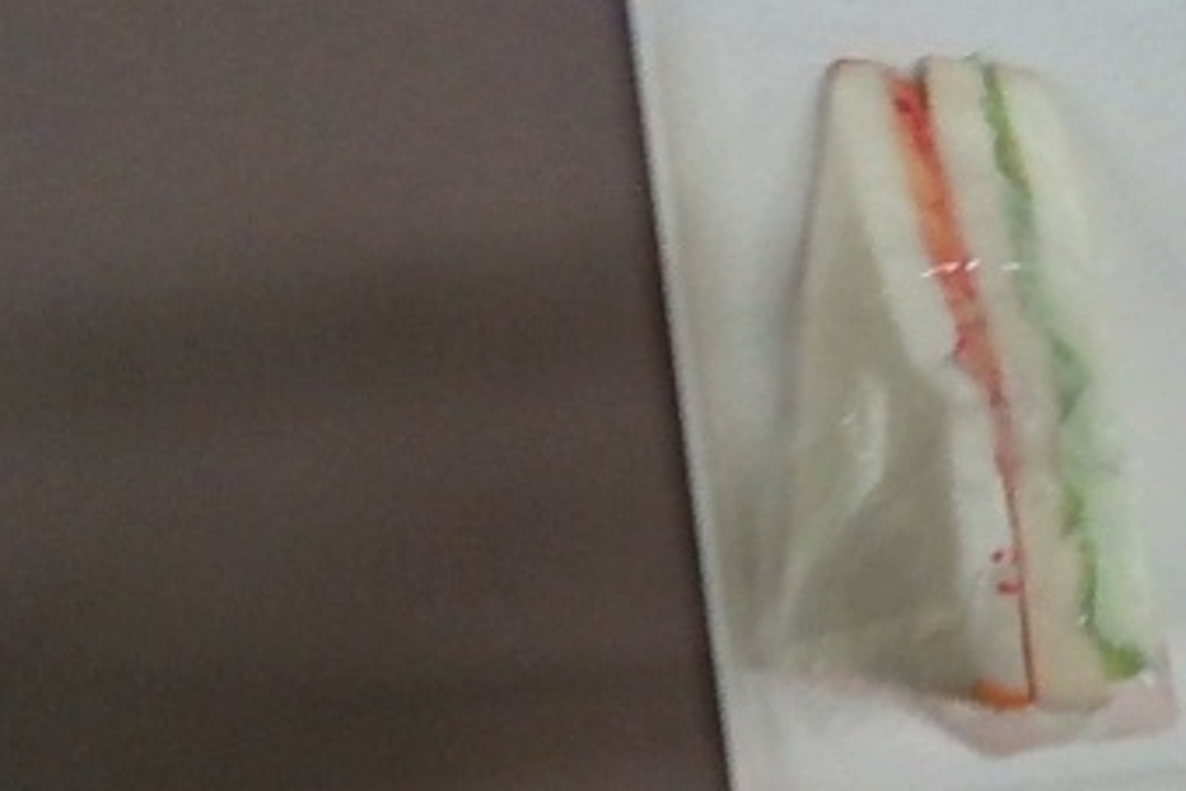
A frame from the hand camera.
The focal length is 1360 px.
Question: If the sandwich were knocked straight sideways toward the farther of the photo's left and right edges, which edge would it head for, left or right?
Answer: left

Question: As a diptych made by cutting this image in two, which panel omits the sandwich, left or right?
Answer: left

